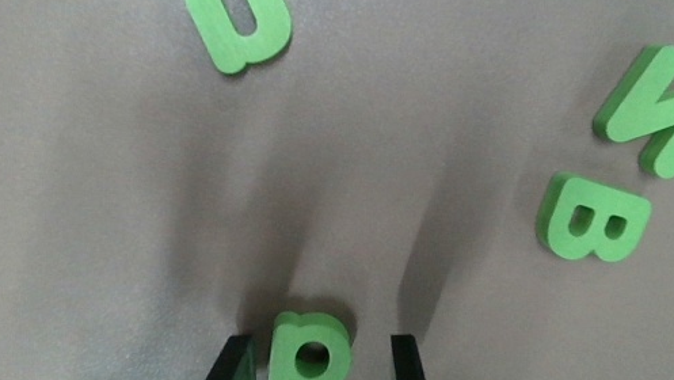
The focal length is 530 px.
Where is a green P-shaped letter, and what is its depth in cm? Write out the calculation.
Position in the image: (294, 373)
Edge pixels: (269, 367), (349, 367)
Apparent size = 349 - 269 = 80 px
True size: about 2.4 cm
Depth = focal length * true size / apparent size = 530 * 2.4 / 80 = 15.9 cm
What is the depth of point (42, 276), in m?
0.148
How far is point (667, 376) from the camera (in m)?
0.183
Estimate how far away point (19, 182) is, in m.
0.141
